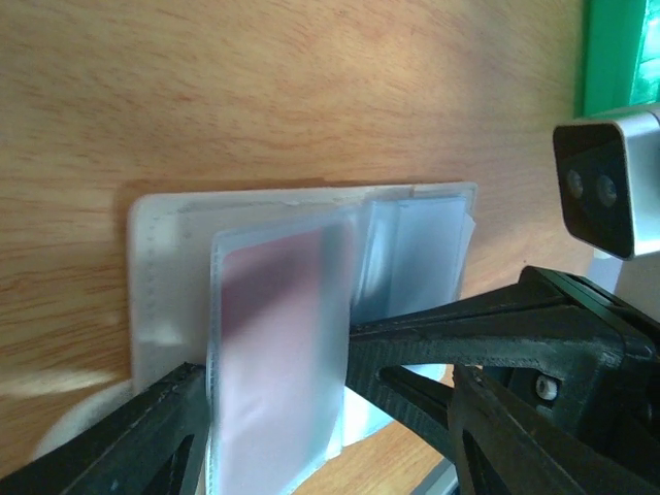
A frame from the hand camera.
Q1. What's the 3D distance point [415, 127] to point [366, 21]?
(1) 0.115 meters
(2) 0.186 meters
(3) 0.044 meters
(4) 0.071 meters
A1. (3)

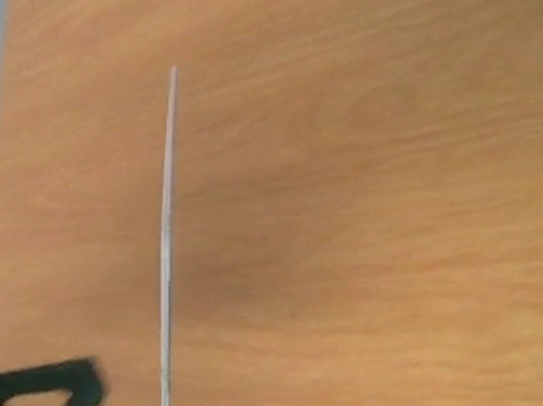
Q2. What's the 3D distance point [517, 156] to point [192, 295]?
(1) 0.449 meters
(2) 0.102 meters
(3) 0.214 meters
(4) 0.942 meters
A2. (3)

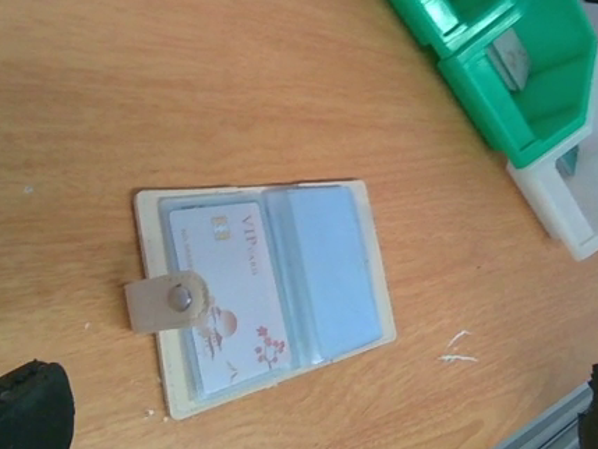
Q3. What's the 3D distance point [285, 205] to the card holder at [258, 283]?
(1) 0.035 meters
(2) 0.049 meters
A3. (2)

